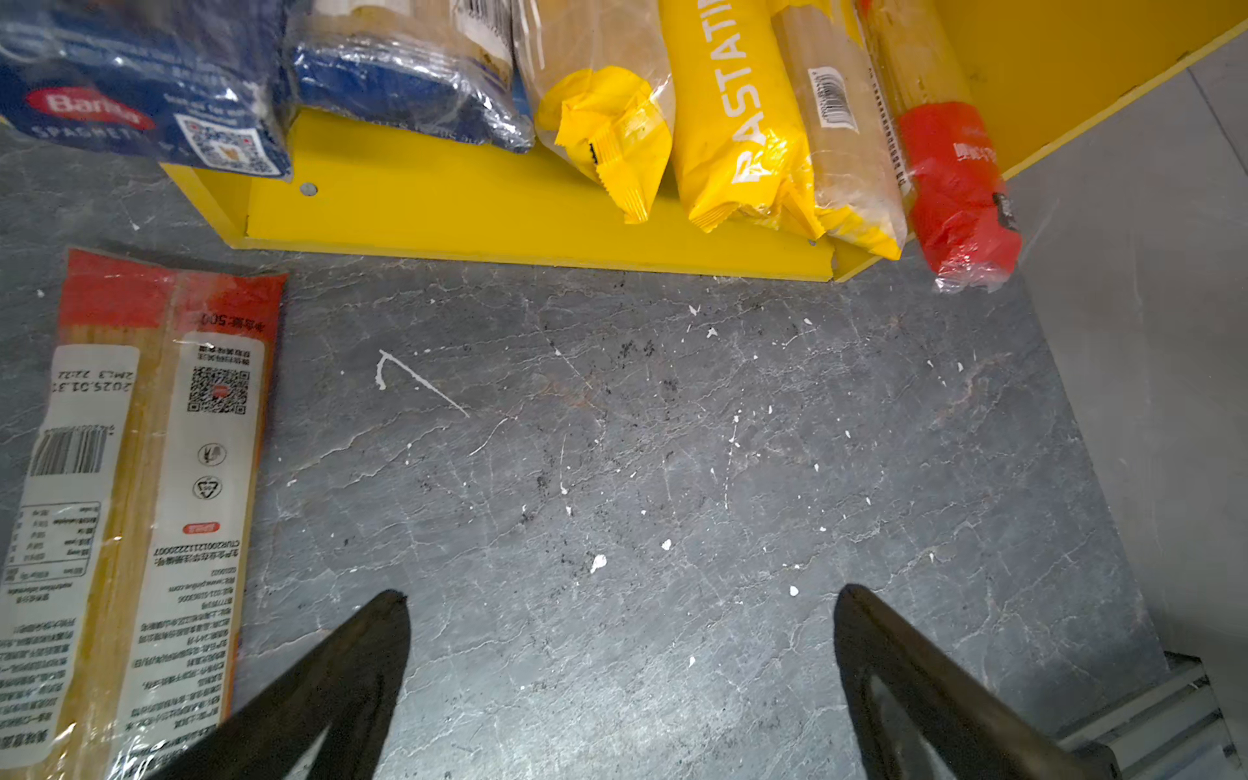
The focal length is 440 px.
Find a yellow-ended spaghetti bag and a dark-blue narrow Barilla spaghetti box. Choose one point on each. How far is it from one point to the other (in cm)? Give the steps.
Yellow-ended spaghetti bag: at (591, 52), depth ≈ 16.4 cm
Dark-blue narrow Barilla spaghetti box: at (162, 79), depth ≈ 11.9 cm
Gap across the image ≈ 12.0 cm
Depth gap = 16.4 − 11.9 = 4.5 cm
Total distance = √(gap across the image² + depth gap²) = √(12.0² + 4.5²) = 12.8 cm
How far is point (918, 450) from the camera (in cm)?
42.8
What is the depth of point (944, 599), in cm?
38.8
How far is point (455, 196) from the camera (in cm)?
32.0
